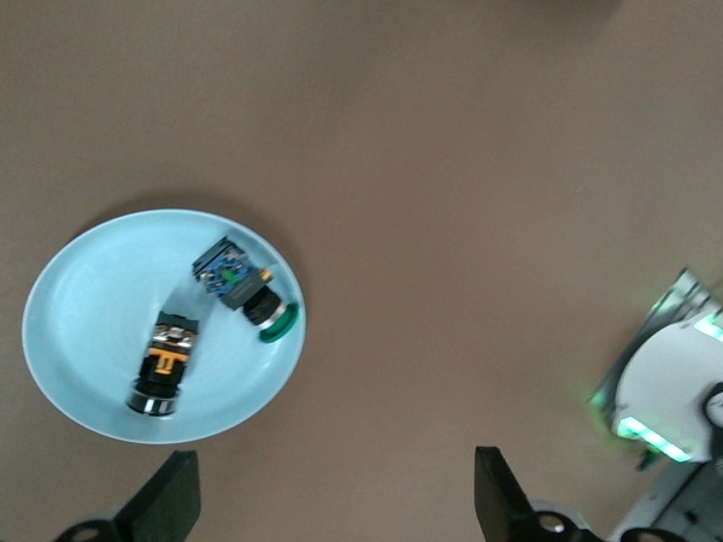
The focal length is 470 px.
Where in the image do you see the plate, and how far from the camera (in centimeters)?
(89, 305), 32.2 centimeters

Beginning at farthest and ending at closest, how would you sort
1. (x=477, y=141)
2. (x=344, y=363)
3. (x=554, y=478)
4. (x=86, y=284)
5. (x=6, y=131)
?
1. (x=554, y=478)
2. (x=344, y=363)
3. (x=477, y=141)
4. (x=86, y=284)
5. (x=6, y=131)

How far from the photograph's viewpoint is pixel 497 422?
513mm

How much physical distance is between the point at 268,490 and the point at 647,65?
52.7 centimetres

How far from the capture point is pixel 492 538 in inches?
4.87

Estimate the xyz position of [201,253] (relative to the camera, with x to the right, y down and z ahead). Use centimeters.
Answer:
(-11.5, -1.2, 33.7)

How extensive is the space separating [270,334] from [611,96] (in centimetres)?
36.7

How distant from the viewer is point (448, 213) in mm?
402

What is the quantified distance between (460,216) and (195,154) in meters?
0.22

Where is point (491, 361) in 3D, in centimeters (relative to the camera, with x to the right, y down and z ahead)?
(13.4, 9.4, 47.8)

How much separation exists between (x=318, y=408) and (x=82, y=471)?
192 mm

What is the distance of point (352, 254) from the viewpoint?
38.3 cm

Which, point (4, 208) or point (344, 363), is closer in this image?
point (4, 208)

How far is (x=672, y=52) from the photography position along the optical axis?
0.43 m

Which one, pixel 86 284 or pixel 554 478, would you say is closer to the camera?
pixel 86 284

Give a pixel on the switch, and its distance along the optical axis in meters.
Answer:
[164, 364], 0.329 meters

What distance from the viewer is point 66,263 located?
0.996 feet

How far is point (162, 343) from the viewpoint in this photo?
12.82 inches

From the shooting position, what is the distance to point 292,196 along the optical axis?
0.35 m

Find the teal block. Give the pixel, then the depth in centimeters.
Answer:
(244, 287), 32.7 centimeters
